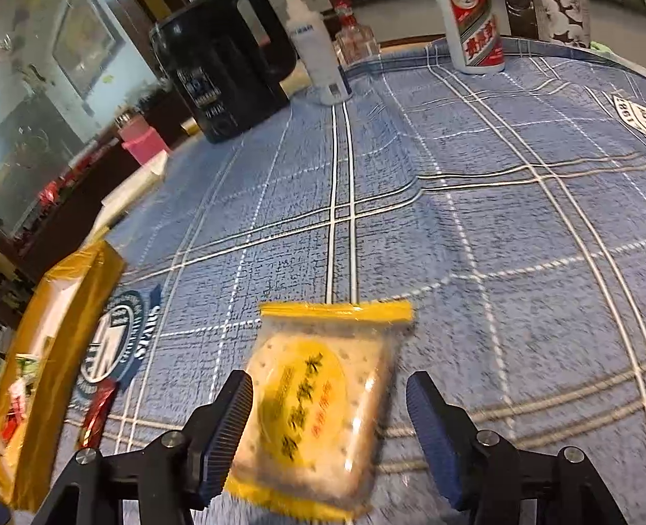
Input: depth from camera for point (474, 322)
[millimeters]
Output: 135 millimetres
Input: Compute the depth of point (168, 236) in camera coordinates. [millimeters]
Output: 315 millimetres
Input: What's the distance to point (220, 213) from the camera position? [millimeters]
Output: 298 millimetres
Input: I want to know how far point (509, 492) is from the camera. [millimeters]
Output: 46 millimetres
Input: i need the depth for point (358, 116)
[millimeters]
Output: 328 millimetres
